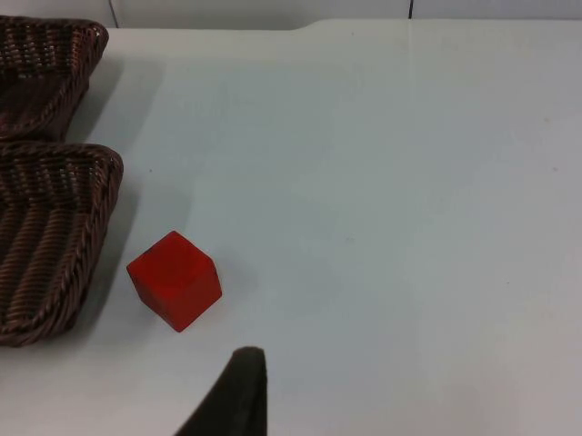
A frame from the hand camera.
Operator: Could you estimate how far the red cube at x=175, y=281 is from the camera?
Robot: About 41.1 cm.
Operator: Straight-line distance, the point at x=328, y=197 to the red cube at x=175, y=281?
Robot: About 18.2 cm.
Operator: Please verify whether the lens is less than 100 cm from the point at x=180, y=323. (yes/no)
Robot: Yes.
